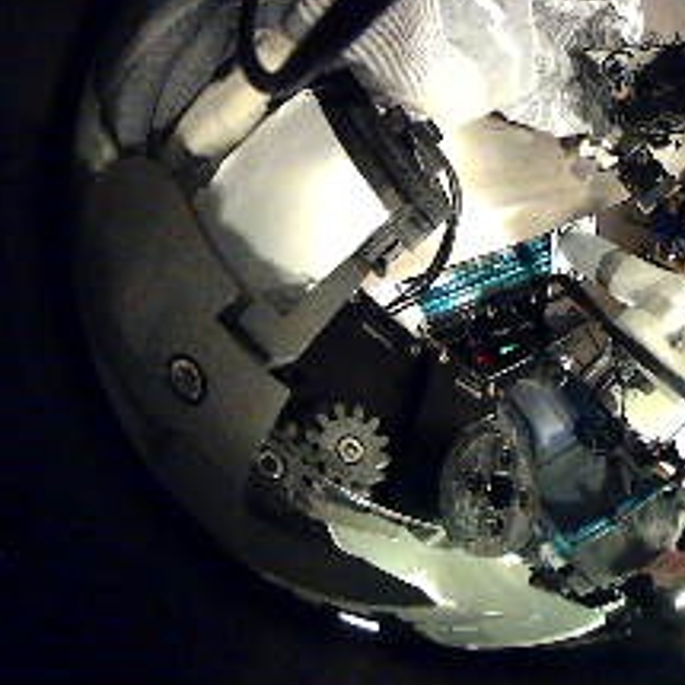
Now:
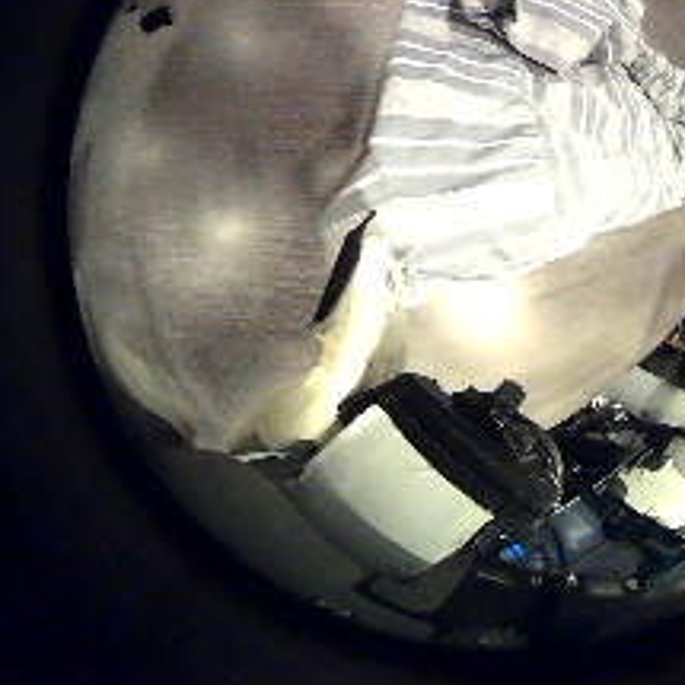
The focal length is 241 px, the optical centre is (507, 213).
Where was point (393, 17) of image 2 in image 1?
out of view
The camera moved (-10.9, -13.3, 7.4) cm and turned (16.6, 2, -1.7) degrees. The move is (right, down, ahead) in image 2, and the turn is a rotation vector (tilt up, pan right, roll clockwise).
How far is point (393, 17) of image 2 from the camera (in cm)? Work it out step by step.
Match in image 1: out of view, so can't triangulate
Depth by eye ≈ 12.6 cm
